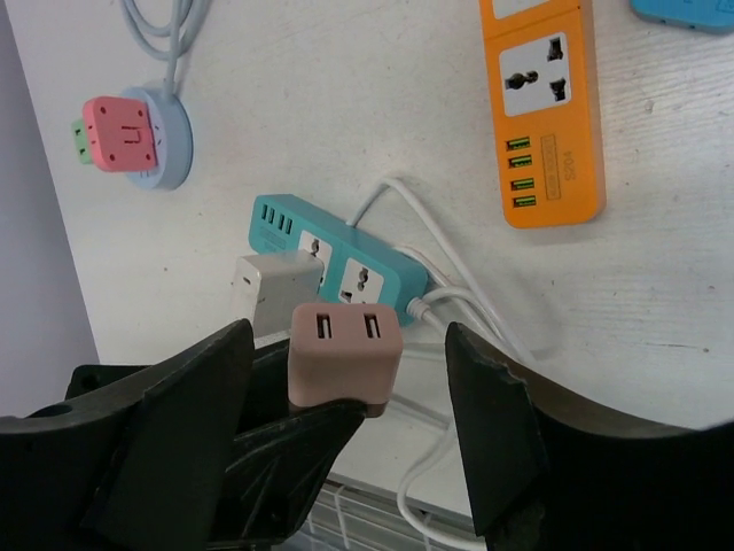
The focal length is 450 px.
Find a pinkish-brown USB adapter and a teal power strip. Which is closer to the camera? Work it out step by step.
Pinkish-brown USB adapter: at (345, 352), depth ≈ 15.7 cm
Teal power strip: at (365, 270), depth ≈ 31.1 cm
Compare the depths: 15.7 < 31.1
Answer: pinkish-brown USB adapter
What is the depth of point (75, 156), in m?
0.598
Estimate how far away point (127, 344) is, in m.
0.637
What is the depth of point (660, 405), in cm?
25.9
